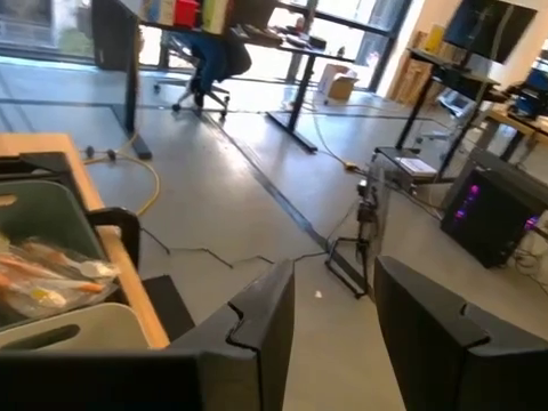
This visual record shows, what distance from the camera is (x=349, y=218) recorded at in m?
2.370

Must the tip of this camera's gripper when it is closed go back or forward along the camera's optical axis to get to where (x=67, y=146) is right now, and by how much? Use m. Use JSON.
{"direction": "forward", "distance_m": 0.550}

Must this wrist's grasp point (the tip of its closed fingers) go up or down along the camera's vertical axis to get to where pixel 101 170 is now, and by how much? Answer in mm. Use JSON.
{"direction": "up", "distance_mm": 212}

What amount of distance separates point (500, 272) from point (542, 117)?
3.549 ft

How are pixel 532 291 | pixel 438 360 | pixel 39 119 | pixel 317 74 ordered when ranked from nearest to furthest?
pixel 438 360
pixel 532 291
pixel 39 119
pixel 317 74

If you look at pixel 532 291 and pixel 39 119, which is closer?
pixel 532 291

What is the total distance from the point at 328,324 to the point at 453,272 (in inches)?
41.41

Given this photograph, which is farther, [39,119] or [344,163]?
[344,163]

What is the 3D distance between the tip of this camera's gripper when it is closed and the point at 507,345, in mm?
56

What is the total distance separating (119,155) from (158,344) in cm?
210.0

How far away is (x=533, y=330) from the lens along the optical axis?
191.3 centimetres

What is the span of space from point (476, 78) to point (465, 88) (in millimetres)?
124

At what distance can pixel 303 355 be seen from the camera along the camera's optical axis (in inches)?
56.83

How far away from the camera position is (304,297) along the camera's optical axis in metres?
1.698

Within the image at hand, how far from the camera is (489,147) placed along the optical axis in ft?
8.917

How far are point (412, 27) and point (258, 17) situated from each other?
3.175 metres

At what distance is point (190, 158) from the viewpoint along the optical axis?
2.489 meters

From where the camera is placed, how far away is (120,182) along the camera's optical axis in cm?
207.9

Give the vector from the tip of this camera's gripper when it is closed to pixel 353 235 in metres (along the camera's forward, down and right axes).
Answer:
(2.098, 0.165, 0.465)

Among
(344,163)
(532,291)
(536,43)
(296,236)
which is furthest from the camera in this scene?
(536,43)

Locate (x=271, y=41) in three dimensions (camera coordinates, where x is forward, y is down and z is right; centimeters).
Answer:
(235.2, -104.4, -1.4)

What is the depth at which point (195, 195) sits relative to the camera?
215.7cm

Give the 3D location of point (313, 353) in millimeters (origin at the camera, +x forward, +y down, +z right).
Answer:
(1459, 590, 160)

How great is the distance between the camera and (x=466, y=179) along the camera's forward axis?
2.432 metres

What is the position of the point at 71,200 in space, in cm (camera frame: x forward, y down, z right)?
(43.7, -0.6, -22.9)

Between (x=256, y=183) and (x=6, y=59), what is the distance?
2266 millimetres

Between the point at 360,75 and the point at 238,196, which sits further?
the point at 360,75
